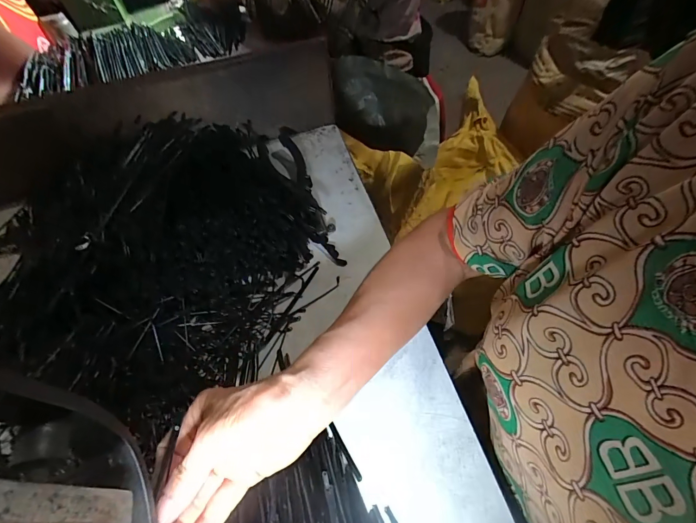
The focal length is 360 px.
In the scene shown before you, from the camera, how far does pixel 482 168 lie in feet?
2.708

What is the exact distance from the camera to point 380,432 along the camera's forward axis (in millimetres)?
303

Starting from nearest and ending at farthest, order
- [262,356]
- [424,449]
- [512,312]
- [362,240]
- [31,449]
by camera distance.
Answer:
1. [31,449]
2. [512,312]
3. [424,449]
4. [262,356]
5. [362,240]

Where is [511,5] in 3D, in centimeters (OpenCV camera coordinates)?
(77.7, -121.8, 173.7)

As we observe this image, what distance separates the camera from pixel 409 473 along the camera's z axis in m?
0.285

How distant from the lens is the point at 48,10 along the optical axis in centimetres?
73.4

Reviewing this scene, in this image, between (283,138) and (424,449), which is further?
(283,138)

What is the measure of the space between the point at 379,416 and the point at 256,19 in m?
0.794

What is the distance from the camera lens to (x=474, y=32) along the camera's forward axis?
1.969 meters

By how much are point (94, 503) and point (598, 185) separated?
0.945ft

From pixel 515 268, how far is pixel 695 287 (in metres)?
0.145

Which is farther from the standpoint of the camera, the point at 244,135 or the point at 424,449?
the point at 244,135

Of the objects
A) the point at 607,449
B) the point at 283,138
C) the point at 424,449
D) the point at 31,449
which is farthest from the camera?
the point at 283,138

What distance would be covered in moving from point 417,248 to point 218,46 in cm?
64.7

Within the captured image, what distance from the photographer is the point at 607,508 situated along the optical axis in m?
0.190

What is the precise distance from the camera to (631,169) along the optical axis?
191 mm

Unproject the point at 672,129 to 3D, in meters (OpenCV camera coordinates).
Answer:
(0.158, -0.065, 0.176)

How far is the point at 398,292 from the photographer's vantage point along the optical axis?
0.971 ft

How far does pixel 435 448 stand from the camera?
293 mm

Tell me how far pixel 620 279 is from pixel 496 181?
0.144 metres

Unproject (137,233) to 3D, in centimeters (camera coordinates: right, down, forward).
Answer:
(-21.5, -2.8, 37.5)

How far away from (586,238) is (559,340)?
0.062 metres

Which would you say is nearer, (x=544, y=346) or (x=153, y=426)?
(x=544, y=346)
